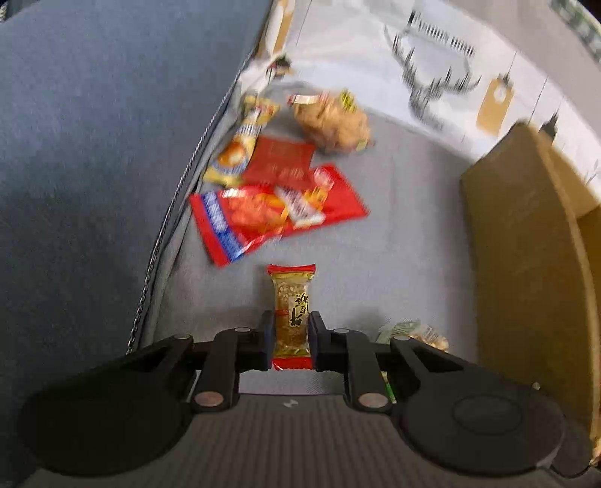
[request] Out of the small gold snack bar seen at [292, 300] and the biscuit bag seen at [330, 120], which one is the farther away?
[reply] The biscuit bag.
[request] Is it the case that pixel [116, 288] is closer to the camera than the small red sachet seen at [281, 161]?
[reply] Yes.
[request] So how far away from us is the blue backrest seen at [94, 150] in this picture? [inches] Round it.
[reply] About 3 in.
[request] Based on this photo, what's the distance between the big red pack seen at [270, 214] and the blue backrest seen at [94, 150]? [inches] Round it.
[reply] About 6 in.
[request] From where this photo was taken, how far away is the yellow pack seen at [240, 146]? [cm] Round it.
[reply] About 22 cm.
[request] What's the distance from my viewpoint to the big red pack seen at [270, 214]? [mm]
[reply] About 216 mm.
